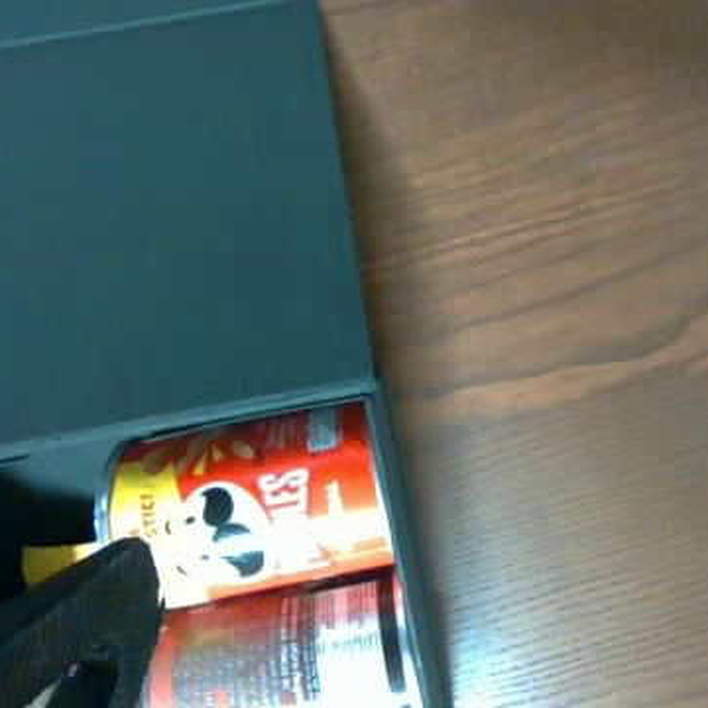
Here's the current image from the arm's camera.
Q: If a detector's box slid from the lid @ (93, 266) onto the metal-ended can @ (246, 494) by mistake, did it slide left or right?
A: right
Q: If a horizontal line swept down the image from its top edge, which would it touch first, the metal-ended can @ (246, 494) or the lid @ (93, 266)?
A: the lid
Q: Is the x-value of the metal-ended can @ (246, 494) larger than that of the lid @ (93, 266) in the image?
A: yes
